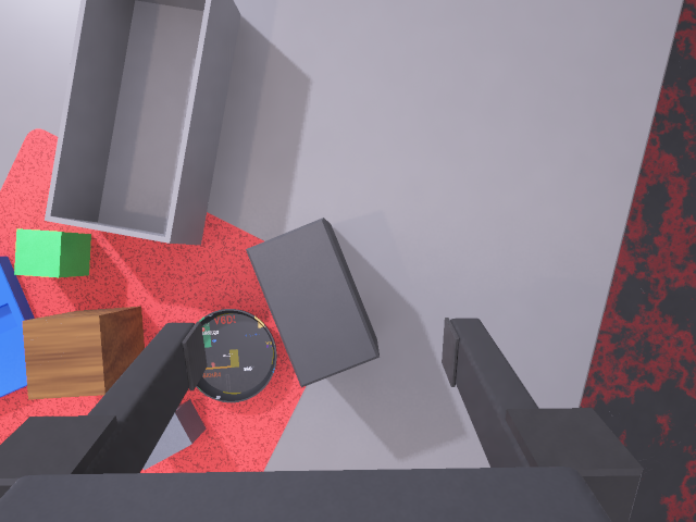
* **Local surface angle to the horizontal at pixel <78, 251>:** 90 deg
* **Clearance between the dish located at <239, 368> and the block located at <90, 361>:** 3.0 centimetres
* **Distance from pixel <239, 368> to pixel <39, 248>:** 13.9 centimetres
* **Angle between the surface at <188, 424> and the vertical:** 1 deg
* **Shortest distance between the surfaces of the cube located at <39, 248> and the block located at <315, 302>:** 11.8 centimetres
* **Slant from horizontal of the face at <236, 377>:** 0 deg
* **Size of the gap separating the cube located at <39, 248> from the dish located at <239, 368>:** 8.0 centimetres
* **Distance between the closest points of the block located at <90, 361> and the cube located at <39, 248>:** 2.3 centimetres
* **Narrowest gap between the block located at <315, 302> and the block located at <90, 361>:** 9.1 centimetres
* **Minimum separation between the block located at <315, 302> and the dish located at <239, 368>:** 1.5 centimetres
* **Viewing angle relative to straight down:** 2 deg
